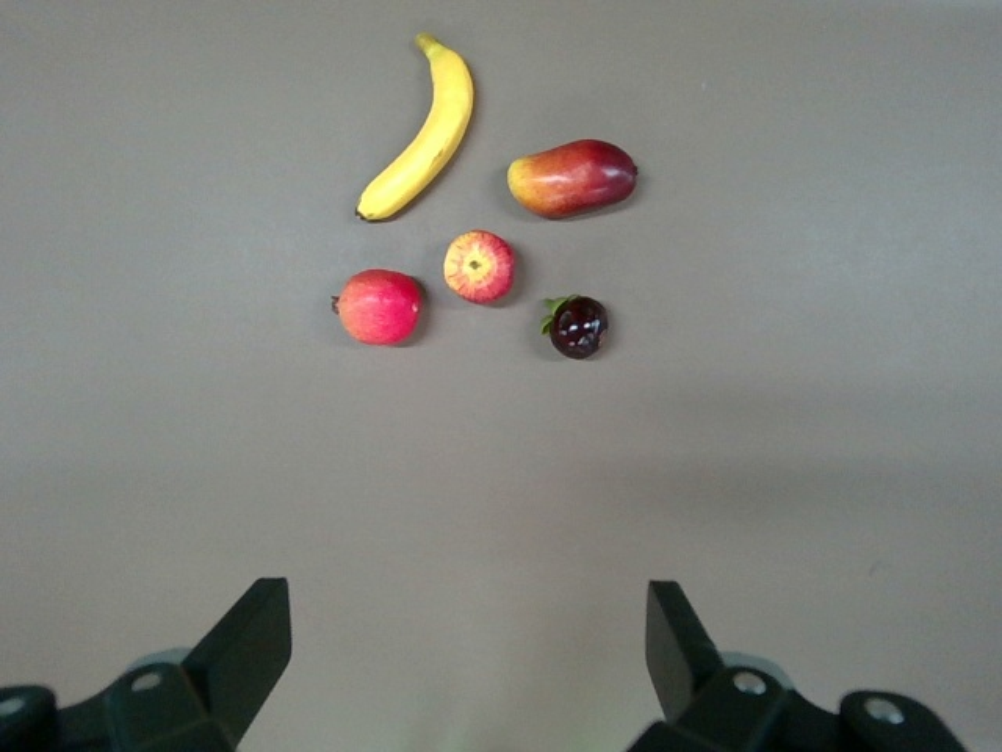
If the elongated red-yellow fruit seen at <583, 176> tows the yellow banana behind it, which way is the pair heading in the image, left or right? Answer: right
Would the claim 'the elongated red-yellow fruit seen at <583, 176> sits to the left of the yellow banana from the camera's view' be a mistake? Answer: yes
